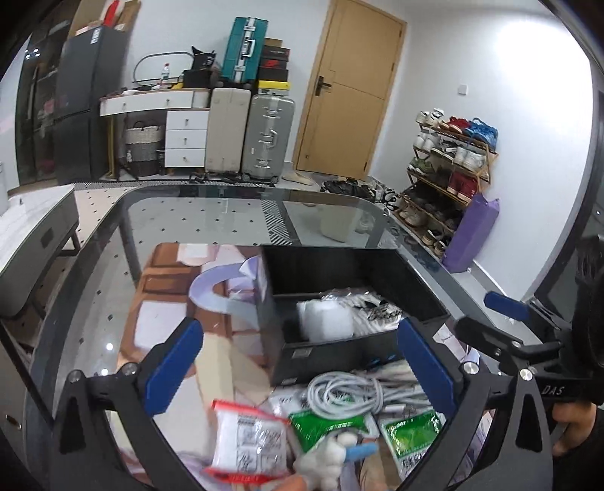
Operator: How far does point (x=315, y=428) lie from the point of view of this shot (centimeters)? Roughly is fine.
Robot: It's about 14 cm away.
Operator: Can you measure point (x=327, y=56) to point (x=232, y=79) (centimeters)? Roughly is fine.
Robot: Estimated: 107 cm.
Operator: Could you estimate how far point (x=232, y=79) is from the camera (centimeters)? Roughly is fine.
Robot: It's about 135 cm away.
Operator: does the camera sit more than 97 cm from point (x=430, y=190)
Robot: yes
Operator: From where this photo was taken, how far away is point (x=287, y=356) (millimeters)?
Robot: 150 mm.
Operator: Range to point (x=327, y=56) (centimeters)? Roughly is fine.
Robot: Estimated at 170 cm.
